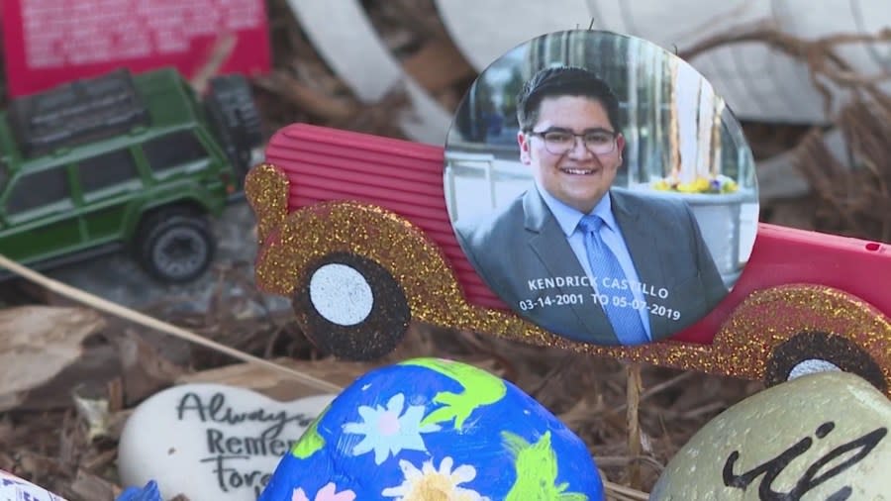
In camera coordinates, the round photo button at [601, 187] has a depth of 46.5 cm.
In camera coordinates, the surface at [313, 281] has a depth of 50.4 cm.
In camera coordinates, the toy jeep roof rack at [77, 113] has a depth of 61.0 cm.
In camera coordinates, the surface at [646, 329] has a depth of 47.5 cm.
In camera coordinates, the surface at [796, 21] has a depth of 62.6 cm.
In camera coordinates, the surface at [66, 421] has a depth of 55.4 cm.
